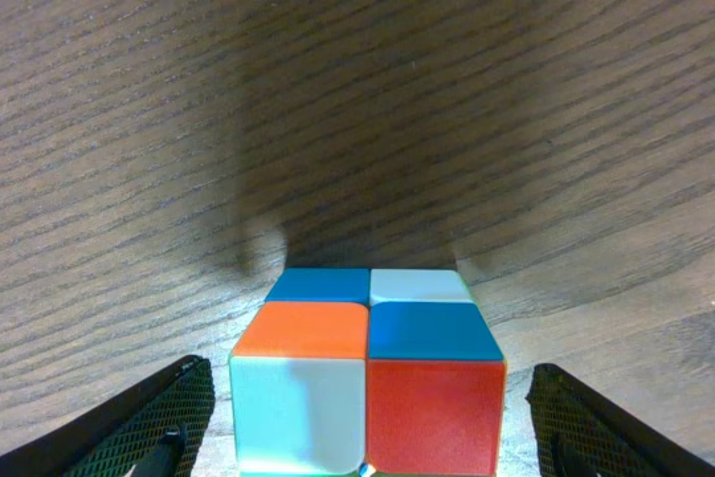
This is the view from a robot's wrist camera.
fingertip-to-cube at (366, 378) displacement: 0.0 centimetres left / 1.8 centimetres up / 1.5 centimetres back
